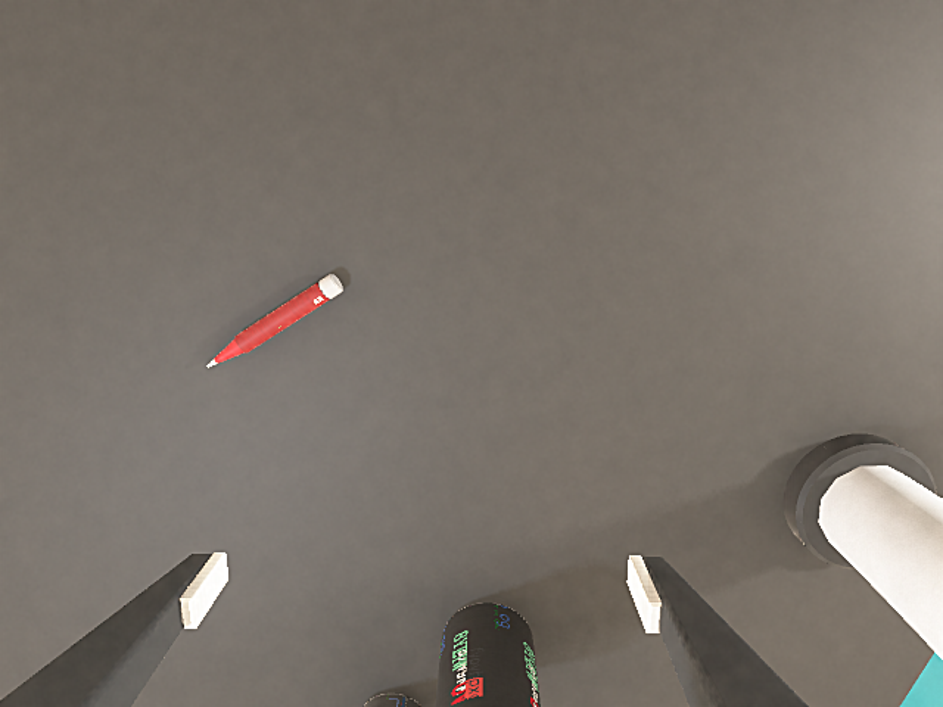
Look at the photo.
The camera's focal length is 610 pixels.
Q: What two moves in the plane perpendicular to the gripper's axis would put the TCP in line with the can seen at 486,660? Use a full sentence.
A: In the wrist camera view, aligning the jaws with the can seen at 486,660 takes a move of 2 cm to the right and 21 cm down.
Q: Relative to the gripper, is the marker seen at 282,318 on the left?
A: yes
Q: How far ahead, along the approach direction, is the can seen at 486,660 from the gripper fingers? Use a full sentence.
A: The forward distance from the fingertips along the gripper's pointing direction to the can seen at 486,660 is 22 cm.
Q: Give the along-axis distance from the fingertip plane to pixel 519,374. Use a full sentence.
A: The along-axis distance from the fingertips to pixel 519,374 works out to 28 cm.
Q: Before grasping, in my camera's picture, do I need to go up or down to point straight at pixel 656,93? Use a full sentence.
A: To aim directly at pixel 656,93, the end effector must shift, in its own camera frame, up.
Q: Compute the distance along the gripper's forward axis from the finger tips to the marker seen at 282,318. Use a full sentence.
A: Ignoring sideways offset, the marker seen at 282,318 is ahead of the fingertips along the tool axis by 27 cm.
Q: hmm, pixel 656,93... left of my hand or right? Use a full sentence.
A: Horizontally, pixel 656,93 is offset from the gripper to the right.
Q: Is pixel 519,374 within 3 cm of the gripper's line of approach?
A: no
